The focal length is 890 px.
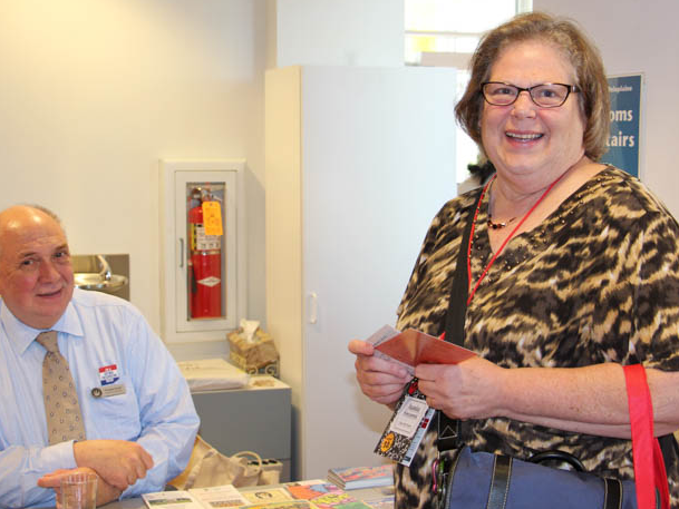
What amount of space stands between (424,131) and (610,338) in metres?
3.16

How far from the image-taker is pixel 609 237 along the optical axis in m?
1.47

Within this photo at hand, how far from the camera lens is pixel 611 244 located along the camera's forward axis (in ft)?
4.81

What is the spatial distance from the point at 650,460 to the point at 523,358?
0.25 metres

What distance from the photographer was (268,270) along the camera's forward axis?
4.81 m

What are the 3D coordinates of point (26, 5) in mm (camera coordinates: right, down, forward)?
(-1593, -1270, 4467)

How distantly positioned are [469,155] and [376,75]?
136 cm

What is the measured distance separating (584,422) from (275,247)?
132 inches

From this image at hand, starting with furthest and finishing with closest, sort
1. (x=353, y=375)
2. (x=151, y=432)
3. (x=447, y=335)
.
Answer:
(x=353, y=375) → (x=151, y=432) → (x=447, y=335)

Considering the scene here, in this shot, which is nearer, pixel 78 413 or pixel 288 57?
pixel 78 413

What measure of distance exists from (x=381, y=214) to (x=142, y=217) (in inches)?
50.9

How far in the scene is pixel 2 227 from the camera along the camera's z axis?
261cm

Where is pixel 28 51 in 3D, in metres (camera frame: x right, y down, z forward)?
(-1.59, -1.04, 4.49)

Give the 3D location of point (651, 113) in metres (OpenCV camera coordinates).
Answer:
(0.77, -0.35, 2.22)

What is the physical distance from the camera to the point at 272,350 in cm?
465

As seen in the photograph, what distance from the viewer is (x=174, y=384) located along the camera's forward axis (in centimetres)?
270

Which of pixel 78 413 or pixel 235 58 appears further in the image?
pixel 235 58

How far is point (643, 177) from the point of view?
7.33 ft

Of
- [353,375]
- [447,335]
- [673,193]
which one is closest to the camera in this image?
[447,335]

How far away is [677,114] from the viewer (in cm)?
215

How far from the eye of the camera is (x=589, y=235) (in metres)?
1.50

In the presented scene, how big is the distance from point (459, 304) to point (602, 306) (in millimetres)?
263

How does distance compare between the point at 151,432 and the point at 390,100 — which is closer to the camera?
the point at 151,432
